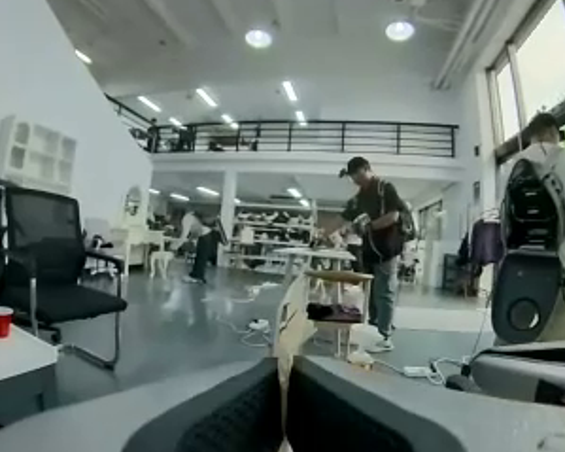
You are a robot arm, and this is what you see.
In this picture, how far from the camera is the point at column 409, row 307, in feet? approx. 12.1 ft
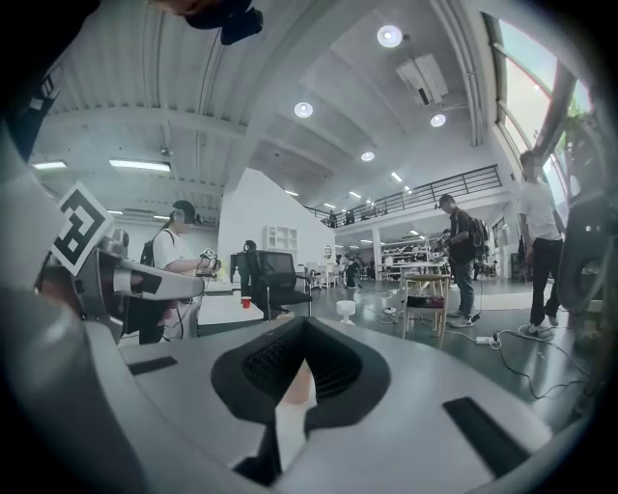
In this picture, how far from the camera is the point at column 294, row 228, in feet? approx. 14.8 ft
